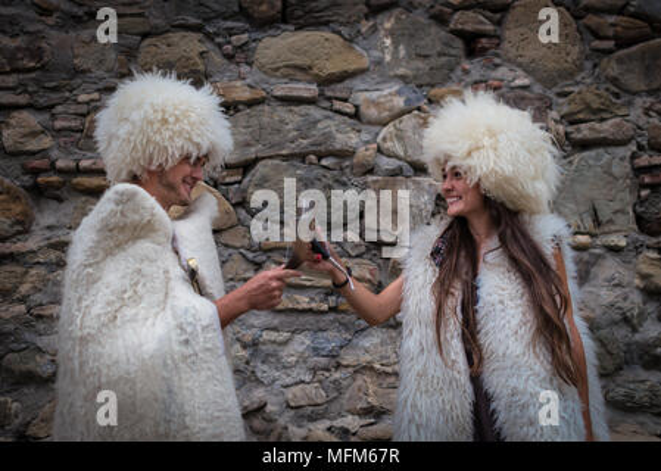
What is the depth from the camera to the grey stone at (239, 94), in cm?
270.9
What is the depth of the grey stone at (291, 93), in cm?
272.7
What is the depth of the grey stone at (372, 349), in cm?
258.4
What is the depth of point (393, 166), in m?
2.73
